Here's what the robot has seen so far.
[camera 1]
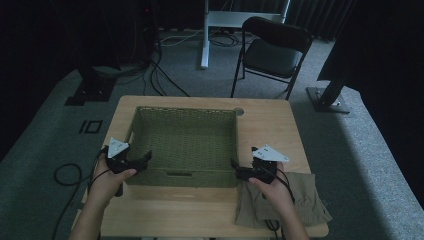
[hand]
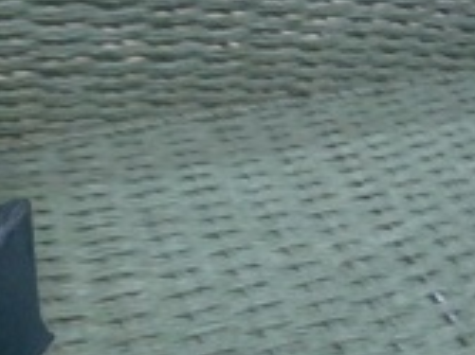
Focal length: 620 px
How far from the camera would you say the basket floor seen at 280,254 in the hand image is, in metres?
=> Maybe 0.276 m.
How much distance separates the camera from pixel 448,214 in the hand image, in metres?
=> It's 0.303 m away.
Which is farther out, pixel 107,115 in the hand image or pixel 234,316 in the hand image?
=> Pixel 107,115 in the hand image is further away.
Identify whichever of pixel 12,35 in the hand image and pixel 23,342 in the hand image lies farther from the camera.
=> It would be pixel 12,35 in the hand image.
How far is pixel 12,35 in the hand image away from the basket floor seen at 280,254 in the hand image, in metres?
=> Just about 0.152 m.
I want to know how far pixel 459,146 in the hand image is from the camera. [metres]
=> Its depth is about 0.341 m.
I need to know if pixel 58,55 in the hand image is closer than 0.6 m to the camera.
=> Yes.
